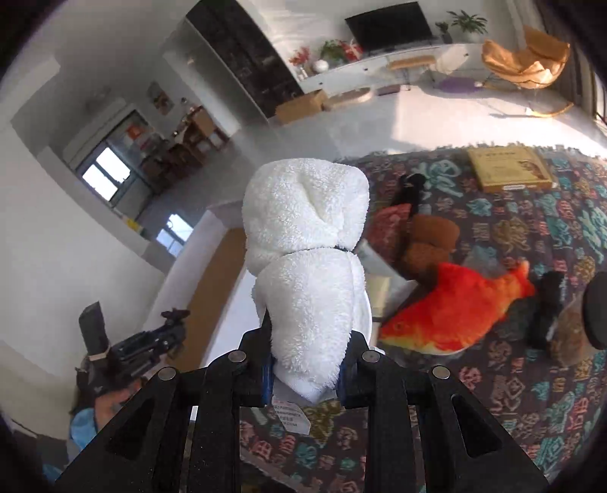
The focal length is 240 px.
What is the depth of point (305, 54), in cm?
217.3
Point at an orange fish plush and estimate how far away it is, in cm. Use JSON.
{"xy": [464, 305], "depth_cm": 23.9}
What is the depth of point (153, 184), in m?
3.99
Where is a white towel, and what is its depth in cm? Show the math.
Pixel: (302, 208)
Endpoints: (256, 280), (363, 281)
Size in the image = √((363 − 256)² + (281 − 280)²) = 107 px
True size ≈ 5.1 cm
Distance from the camera = focal length × true size / size in the image = 240 × 5.1 / 107 = 11.4 cm
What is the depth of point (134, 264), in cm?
147.4
